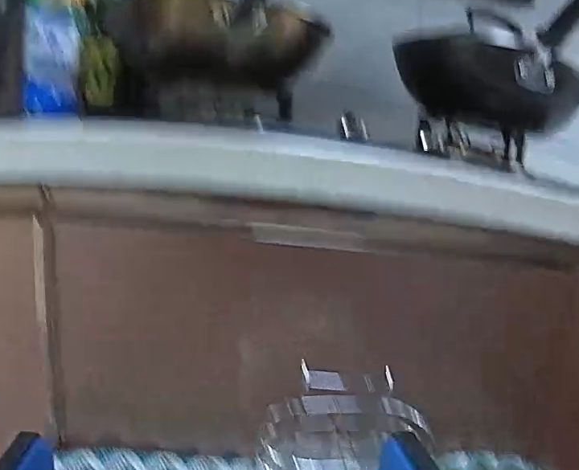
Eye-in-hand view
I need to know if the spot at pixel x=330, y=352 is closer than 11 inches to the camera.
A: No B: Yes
A
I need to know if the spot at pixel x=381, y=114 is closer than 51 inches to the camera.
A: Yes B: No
A
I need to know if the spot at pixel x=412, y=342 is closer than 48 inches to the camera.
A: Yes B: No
A
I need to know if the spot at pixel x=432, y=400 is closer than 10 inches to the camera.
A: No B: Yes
A
